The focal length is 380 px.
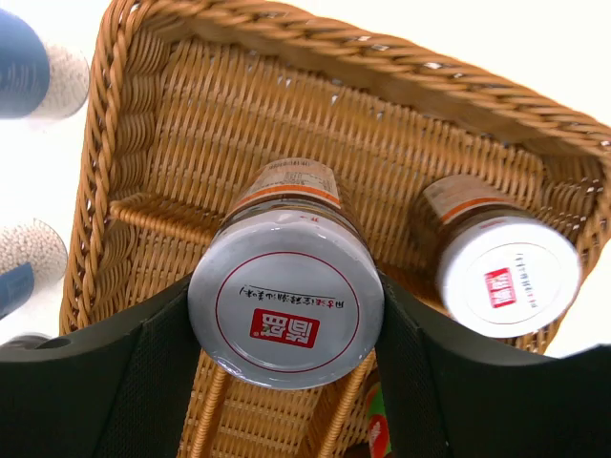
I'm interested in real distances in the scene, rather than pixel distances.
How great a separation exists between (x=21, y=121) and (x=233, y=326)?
0.852ft

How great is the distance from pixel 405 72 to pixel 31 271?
0.867ft

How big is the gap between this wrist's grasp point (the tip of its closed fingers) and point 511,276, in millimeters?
104

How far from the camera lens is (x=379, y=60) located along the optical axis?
0.610ft

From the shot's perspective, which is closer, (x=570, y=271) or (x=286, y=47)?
(x=570, y=271)

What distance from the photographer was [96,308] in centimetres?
24.0

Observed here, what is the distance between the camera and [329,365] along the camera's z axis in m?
0.033

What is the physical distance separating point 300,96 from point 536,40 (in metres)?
0.153

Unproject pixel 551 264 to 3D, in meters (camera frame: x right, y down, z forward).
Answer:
(0.112, 0.014, 0.169)

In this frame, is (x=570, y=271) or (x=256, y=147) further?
(x=256, y=147)

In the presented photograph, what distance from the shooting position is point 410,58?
186 mm

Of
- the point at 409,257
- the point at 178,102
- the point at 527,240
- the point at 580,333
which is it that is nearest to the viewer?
the point at 527,240

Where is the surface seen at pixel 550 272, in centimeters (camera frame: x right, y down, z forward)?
(11.2, 1.7, 17.0)

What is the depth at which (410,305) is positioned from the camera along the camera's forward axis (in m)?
0.101

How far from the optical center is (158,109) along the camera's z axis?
0.777ft

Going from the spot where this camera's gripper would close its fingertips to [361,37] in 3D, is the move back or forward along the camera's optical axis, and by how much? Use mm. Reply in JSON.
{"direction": "forward", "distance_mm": 33}

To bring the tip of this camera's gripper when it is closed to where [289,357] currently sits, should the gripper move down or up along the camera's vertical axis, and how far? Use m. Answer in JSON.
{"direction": "down", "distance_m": 0.018}

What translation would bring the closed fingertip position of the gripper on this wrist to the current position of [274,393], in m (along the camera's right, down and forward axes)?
(-0.019, 0.112, 0.152)

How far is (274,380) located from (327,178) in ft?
0.320

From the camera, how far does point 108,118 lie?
0.193 meters

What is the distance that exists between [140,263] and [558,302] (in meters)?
0.261

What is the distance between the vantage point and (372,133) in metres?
0.246

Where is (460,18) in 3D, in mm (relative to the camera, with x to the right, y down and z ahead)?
(96, -135, 230)

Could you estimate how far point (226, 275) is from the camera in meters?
0.107

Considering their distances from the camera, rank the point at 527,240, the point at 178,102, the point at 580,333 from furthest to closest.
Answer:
the point at 580,333 → the point at 178,102 → the point at 527,240

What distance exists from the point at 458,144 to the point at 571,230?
0.280 ft

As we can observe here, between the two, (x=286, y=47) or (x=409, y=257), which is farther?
(x=409, y=257)
